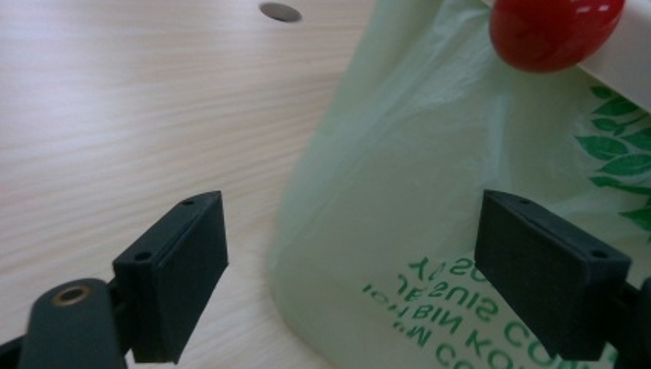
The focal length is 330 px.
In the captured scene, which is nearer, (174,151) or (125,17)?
(174,151)

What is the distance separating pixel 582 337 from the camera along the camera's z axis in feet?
0.216

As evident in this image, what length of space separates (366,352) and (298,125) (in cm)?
16.8

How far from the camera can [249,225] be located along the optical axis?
188 mm

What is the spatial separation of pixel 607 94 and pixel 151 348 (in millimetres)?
163

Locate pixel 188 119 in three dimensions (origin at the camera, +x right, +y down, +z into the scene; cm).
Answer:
(-9.5, -4.5, 23.0)

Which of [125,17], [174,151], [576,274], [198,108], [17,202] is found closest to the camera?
[576,274]

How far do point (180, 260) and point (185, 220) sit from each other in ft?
0.035

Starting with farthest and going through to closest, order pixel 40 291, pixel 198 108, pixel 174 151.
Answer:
pixel 198 108
pixel 174 151
pixel 40 291

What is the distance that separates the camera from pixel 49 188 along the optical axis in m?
0.170

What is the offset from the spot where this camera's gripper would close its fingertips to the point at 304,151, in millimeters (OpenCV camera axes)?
(-24, -31, 124)

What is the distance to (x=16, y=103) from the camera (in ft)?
0.653

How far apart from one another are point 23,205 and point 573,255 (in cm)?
21.8

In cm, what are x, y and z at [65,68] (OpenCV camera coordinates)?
(-18.1, -8.1, 23.0)

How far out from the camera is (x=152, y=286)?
6.4cm

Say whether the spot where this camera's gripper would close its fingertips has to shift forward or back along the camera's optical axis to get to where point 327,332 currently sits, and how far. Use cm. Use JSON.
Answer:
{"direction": "forward", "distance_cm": 3.9}

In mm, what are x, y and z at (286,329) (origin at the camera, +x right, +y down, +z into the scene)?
(-18, 68, 155)

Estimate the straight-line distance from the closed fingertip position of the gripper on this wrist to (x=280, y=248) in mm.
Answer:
75

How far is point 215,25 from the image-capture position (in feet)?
1.066

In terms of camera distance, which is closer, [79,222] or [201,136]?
[79,222]

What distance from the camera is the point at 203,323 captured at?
0.484 ft

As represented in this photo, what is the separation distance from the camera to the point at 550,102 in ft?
0.439

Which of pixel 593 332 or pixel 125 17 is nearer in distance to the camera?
pixel 593 332

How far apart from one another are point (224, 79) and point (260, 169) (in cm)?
10.1

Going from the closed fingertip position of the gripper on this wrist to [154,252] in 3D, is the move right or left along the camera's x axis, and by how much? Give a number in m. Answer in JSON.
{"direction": "left", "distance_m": 0.044}

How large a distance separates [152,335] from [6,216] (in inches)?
5.77

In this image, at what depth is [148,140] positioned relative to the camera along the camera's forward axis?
0.208 m
